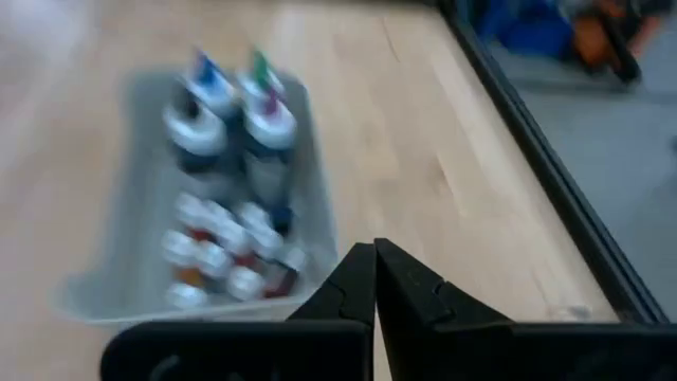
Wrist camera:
From where the picture was taken, the pale grey tray is about twenty-two centimetres away.
The pale grey tray located at x=113, y=294 and the white ribbed cap located at x=215, y=260 sit about seven centimetres from each other.
